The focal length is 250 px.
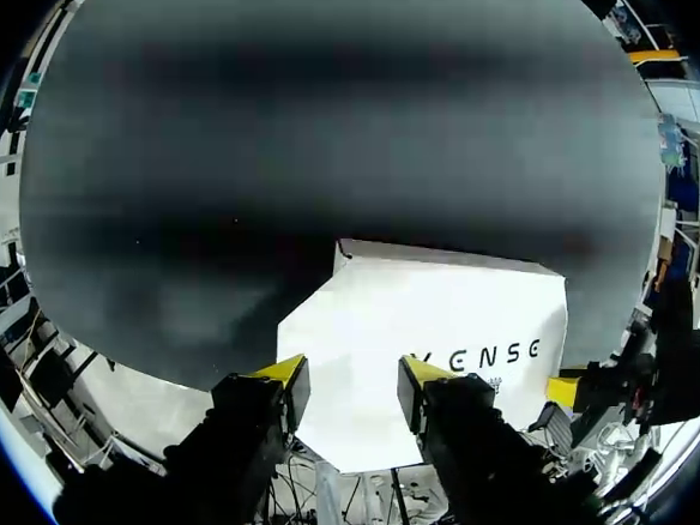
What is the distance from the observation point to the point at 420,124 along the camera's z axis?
0.514 ft

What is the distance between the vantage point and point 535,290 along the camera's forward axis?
0.521 feet

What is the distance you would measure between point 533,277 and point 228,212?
23.2 cm

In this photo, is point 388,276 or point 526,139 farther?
point 526,139

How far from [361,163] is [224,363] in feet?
0.674

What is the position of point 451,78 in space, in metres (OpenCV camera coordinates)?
(0.077, -0.143, 0.146)

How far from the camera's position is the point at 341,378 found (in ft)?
0.450

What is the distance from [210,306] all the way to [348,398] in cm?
13.0

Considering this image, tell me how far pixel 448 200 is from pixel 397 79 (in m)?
0.099

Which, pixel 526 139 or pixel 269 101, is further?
pixel 526 139

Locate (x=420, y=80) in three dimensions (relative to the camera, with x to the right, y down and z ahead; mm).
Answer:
(51, -134, 146)

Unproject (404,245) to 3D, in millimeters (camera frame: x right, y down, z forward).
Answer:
(39, -13, 180)

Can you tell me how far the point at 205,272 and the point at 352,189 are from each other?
0.127 meters

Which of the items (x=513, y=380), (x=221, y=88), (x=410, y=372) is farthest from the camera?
(x=513, y=380)

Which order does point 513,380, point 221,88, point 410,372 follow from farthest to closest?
point 513,380
point 221,88
point 410,372

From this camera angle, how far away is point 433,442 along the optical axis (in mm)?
64

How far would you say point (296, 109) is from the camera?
0.147 metres

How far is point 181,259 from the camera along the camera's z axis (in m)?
0.168

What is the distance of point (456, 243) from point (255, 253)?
15.1 centimetres

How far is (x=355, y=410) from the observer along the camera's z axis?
5.45 inches

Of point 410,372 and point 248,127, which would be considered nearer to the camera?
point 410,372

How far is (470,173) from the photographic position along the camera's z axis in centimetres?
17.0

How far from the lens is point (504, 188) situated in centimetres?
17.6
